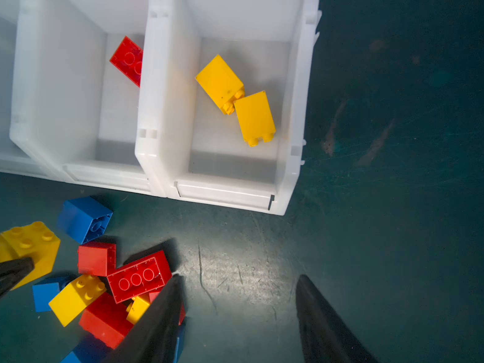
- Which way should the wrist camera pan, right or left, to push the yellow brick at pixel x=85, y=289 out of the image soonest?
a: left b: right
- b
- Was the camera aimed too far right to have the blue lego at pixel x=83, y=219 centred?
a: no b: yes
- b
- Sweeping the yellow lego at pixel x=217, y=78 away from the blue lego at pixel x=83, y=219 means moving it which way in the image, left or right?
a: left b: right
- b
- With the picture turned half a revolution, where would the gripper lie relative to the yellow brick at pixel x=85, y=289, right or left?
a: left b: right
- a
